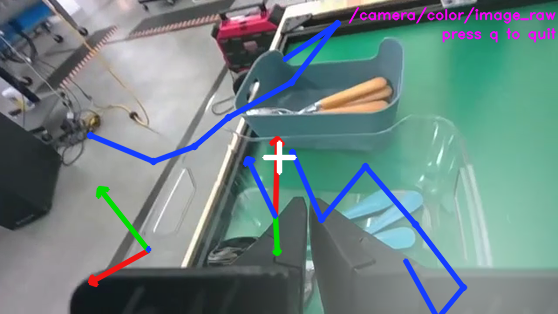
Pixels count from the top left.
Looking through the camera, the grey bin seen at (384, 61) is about 0.37 m away.
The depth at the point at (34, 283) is 1.50 m.
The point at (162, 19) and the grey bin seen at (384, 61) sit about 3.86 m from each other.
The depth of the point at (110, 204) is 1.71 m.
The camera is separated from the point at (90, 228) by 1.63 m.
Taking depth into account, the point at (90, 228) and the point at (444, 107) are 1.90 m apart.
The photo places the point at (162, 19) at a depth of 3.48 m.
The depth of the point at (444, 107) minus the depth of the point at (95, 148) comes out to -1.78 m.
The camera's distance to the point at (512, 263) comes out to 0.24 m.
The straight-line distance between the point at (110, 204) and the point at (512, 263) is 1.94 m.
